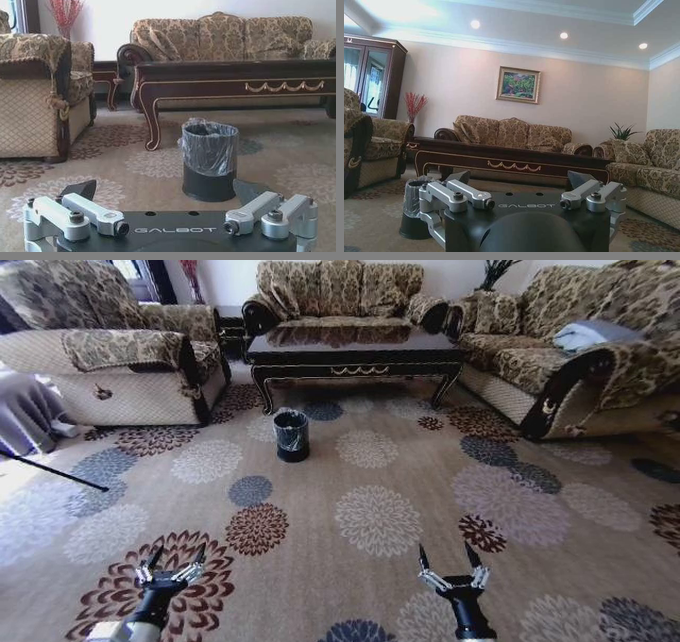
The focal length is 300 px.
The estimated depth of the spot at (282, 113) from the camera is 2.77 metres.
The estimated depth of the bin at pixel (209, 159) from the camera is 1.11 metres.
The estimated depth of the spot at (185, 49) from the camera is 3.30 metres.
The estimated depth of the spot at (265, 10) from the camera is 3.59 metres.
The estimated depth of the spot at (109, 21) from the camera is 3.51 metres.
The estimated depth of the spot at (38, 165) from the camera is 1.51 metres.
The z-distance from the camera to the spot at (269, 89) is 1.71 metres.
